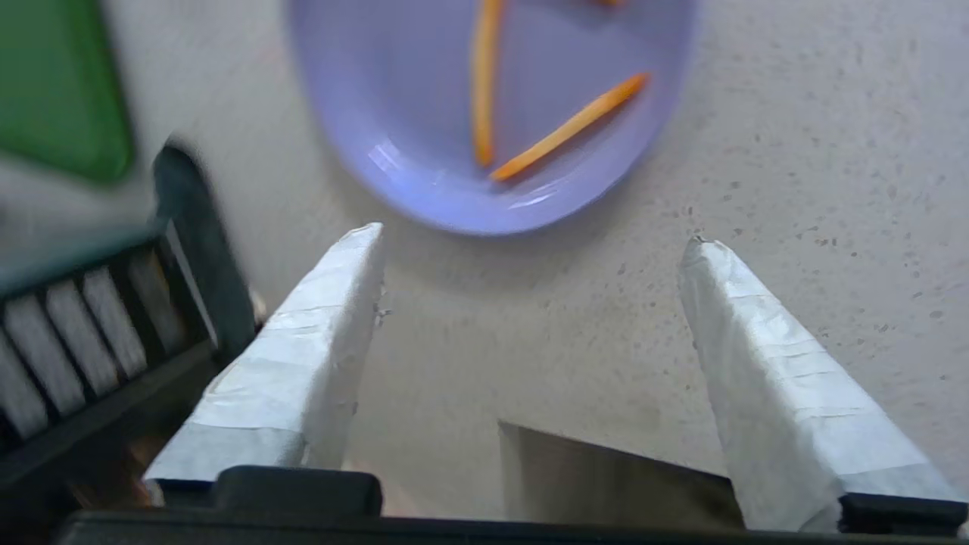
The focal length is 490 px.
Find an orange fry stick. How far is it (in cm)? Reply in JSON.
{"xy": [624, 91], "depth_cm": 21.3}
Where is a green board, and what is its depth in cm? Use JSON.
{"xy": [65, 129], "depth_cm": 34.5}
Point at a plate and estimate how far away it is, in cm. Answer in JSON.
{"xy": [381, 48], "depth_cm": 24.7}
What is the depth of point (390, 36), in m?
0.24
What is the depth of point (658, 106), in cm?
20.8
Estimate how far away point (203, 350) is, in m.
0.38
